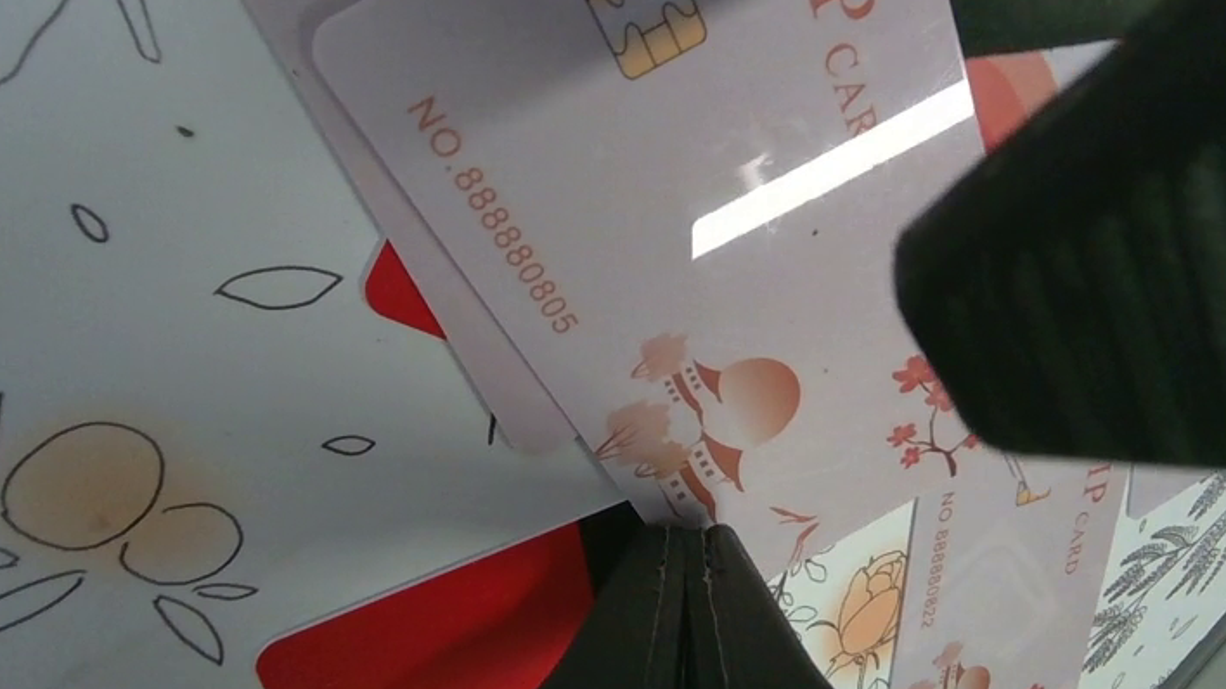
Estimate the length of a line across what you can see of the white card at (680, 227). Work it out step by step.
True size ≈ 6.0 cm
Endpoints: (503, 323), (961, 75)
Size in the image = √((961 − 503)² + (323 − 75)²) = 521 px
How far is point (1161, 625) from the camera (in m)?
0.171
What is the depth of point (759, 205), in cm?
8.5
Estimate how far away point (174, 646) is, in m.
0.073
